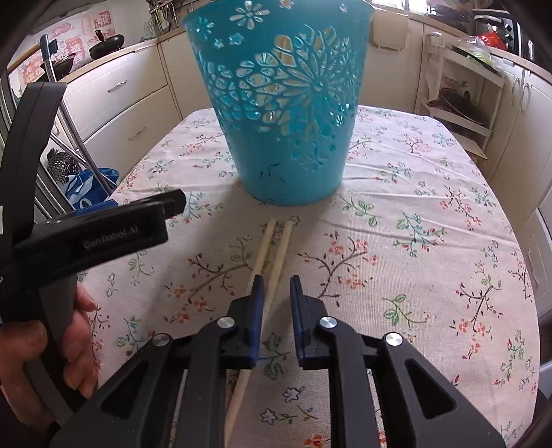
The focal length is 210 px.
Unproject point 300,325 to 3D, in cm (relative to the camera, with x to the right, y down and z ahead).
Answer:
(0.9, 3.8, 7.8)

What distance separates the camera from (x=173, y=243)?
16.3cm

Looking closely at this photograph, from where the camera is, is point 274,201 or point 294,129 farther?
point 274,201

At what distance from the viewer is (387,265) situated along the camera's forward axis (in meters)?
0.132

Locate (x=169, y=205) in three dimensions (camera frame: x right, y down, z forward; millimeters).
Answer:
(-70, -17, 126)

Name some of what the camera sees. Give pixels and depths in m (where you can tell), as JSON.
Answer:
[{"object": "shelf rack", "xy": [462, 93]}, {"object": "teal cut-out basket", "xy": [286, 103], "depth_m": 0.104}, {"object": "floral tablecloth", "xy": [414, 241], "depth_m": 0.140}]

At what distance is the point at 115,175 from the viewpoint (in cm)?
55.6

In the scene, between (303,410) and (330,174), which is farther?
(330,174)

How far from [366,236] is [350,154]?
114 mm

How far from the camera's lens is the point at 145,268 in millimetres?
148

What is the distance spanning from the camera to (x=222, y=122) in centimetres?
13.7

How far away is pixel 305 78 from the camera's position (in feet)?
0.299

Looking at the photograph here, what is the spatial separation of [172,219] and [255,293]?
0.411ft

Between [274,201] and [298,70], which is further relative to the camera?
[274,201]

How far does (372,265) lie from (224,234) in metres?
0.113

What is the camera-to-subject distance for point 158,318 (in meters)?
0.122

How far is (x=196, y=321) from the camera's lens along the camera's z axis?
121 millimetres

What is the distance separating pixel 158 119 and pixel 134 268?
4.436 feet
